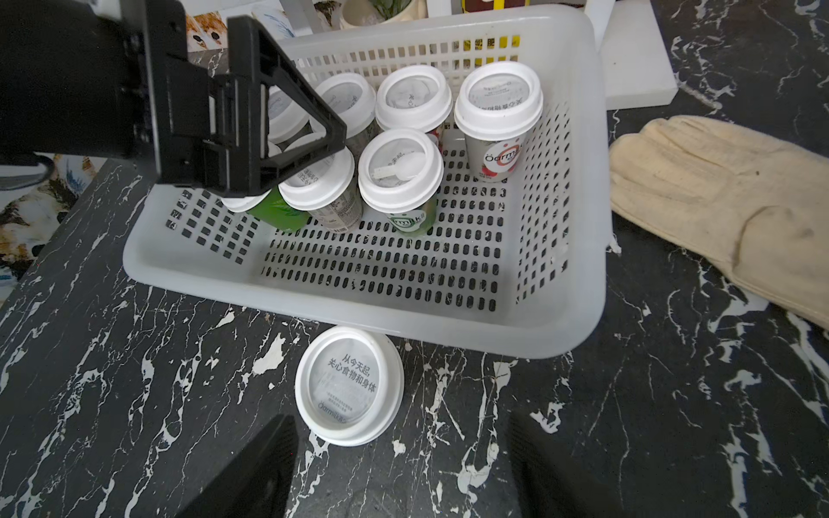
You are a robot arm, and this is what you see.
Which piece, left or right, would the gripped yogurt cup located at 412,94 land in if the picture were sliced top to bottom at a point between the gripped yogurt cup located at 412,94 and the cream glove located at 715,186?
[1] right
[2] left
2
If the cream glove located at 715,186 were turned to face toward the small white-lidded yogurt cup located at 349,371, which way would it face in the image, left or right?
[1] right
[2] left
2
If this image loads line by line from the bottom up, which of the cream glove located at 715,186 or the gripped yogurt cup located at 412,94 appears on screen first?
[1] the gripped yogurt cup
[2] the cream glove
2
